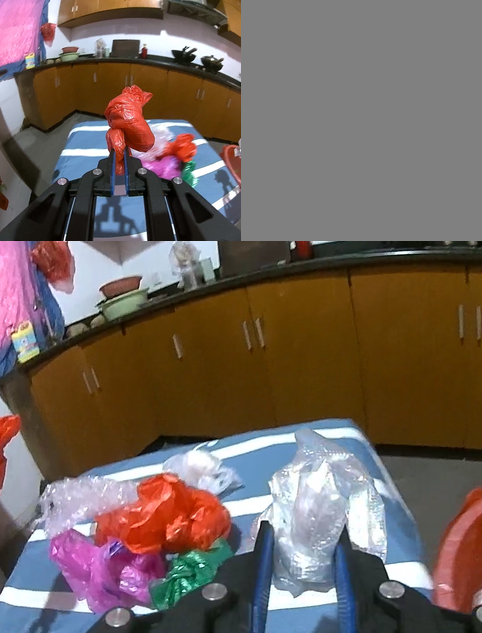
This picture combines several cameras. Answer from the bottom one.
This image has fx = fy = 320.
Depth comparison of point 320,621 and the red bag near 169,510: the farther is the red bag near 169,510.
Depth comparison of point 322,298 and the magenta bag near 106,571: the farther is point 322,298.
Depth comparison of the green wrapper near 188,573 and point 273,253: the farther is point 273,253.
Depth comparison of point 63,324 and point 393,383: the farther is point 63,324.
Depth comparison of point 150,596 and point 316,410: the farther is point 316,410.
The real-world distance between the green wrapper near 188,573 and the red bag near 169,510 is approximately 61 mm.
The real-world distance between the magenta bag near 106,571 and point 320,621 is approximately 202 mm.
The straight-line distance between point 393,383 and point 150,596 is 1014 mm.
